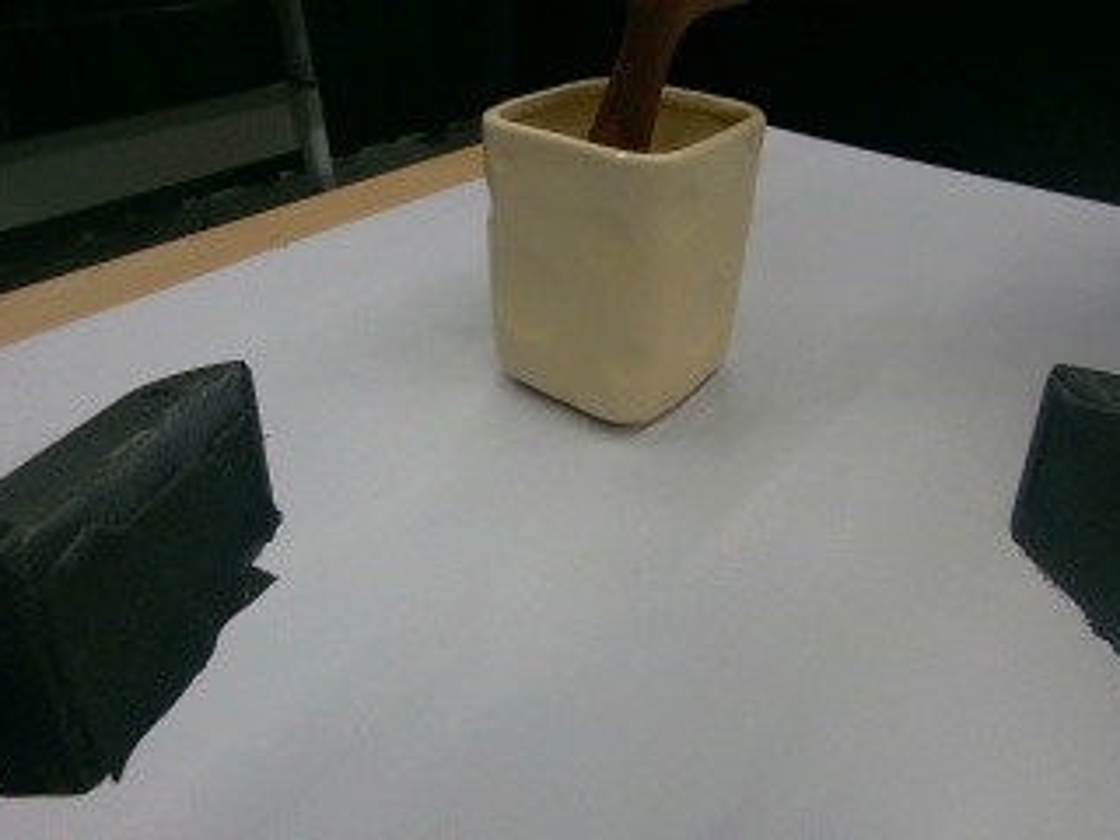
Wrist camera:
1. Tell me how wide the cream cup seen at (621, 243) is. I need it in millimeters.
99 mm
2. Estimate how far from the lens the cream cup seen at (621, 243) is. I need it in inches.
9.7 in
